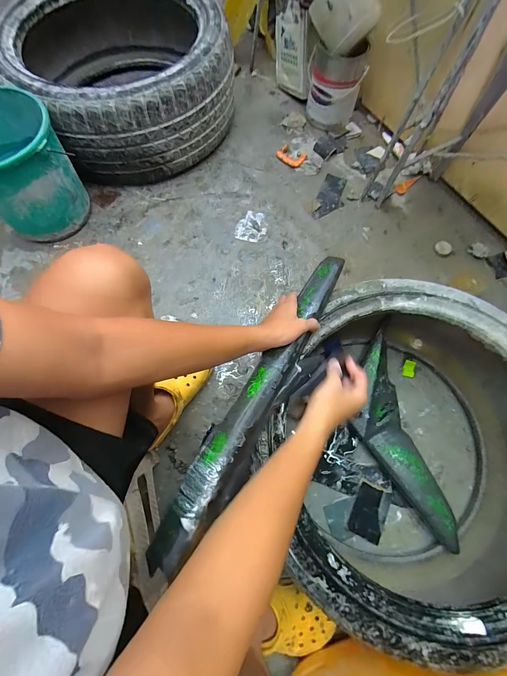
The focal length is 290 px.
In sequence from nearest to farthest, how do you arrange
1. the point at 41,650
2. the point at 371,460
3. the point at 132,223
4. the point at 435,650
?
the point at 41,650 < the point at 435,650 < the point at 371,460 < the point at 132,223

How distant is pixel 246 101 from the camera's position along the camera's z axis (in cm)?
103.4

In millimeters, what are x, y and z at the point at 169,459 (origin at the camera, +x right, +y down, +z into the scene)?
(-193, 281, 664)

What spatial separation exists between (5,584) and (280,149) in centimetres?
113.0

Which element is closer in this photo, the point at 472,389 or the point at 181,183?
the point at 472,389

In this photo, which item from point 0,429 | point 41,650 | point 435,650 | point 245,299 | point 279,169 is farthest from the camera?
point 279,169

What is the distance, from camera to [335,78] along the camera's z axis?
88.9 centimetres

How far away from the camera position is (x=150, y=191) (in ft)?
3.01

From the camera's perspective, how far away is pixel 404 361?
73.8 centimetres

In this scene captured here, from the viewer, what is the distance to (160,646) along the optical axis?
187mm

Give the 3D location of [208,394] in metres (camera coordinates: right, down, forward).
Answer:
(-0.113, 0.140, 0.716)

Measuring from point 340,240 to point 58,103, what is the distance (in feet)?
2.59

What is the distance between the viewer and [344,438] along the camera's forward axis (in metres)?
0.68

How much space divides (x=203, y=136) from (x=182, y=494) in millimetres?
940

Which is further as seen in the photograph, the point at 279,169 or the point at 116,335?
the point at 279,169

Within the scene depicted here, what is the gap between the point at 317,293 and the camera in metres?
0.51

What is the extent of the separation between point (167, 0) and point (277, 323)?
3.917 ft

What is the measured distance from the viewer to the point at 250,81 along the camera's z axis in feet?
3.81

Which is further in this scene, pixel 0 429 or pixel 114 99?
pixel 114 99

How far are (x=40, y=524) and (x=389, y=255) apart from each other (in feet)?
3.06

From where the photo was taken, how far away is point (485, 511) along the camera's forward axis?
603mm

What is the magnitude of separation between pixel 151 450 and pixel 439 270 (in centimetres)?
91.1

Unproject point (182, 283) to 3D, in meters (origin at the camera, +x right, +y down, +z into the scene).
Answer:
(-0.200, -0.153, 0.809)
